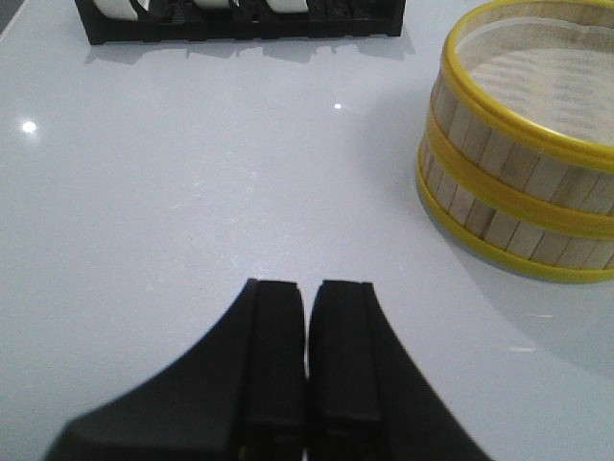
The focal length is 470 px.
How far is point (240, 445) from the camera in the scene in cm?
7.1

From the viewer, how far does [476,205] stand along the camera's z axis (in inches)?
14.22

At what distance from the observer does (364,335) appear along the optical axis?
3.63 inches

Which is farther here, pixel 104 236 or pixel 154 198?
pixel 154 198

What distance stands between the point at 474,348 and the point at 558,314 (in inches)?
2.89

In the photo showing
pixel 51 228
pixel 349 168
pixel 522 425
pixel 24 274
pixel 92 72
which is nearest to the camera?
pixel 522 425

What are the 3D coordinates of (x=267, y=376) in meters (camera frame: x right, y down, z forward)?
(-0.007, 0.028, 0.080)

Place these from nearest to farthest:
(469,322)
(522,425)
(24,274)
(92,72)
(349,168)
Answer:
1. (522,425)
2. (469,322)
3. (24,274)
4. (349,168)
5. (92,72)

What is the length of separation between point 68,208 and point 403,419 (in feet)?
1.344

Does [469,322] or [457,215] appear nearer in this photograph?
[469,322]

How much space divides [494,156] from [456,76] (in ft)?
0.208

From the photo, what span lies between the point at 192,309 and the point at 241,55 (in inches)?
14.23

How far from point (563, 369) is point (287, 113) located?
347 millimetres

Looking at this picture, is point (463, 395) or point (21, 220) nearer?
point (463, 395)

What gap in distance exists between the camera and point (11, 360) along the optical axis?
323 millimetres

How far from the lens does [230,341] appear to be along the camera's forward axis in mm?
85

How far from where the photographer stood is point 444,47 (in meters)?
0.368

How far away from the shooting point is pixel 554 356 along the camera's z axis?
0.328 meters

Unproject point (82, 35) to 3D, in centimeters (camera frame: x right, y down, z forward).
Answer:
(-29.6, -22.9, 62.3)

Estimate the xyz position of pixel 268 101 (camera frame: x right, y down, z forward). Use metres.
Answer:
(-0.045, -0.121, 0.530)

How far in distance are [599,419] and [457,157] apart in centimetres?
19.5

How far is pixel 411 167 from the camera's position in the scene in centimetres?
45.7

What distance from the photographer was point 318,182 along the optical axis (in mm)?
442
